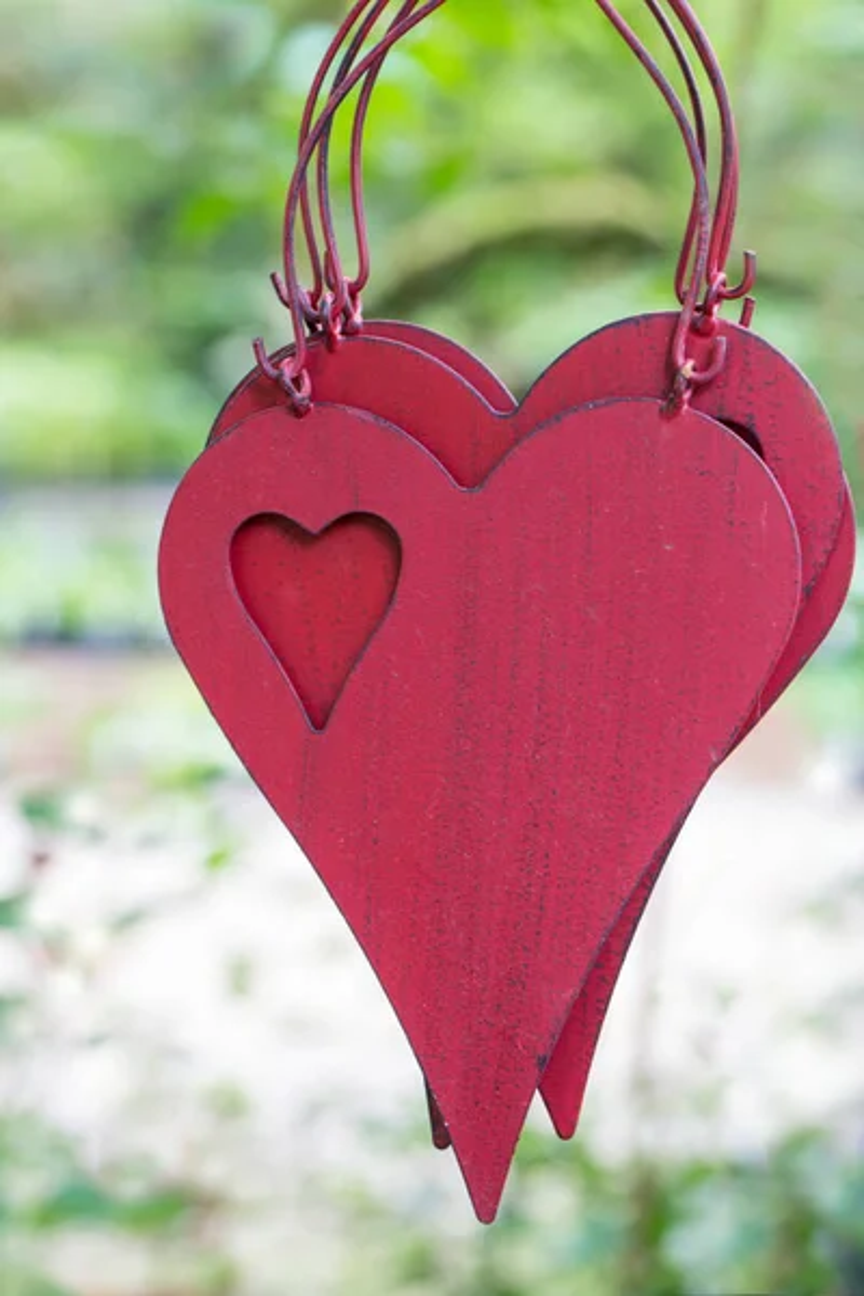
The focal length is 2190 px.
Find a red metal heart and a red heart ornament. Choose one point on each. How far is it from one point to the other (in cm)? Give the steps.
Red metal heart: at (733, 400), depth ~ 39.7 cm
Red heart ornament: at (497, 700), depth ~ 40.5 cm
Offset in the image plane ~ 6.9 cm
Depth offset = 40.5 - 39.7 = 0.8 cm
Straight-line distance = sqrt(offset in the image plane**2 + depth offset**2) = sqrt(6.9**2 + 0.8**2) = 6.9 cm
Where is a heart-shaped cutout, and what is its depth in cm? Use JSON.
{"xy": [316, 597], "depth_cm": 41.8}
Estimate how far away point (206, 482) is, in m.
0.412
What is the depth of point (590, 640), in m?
0.401
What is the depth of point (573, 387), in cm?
40.7
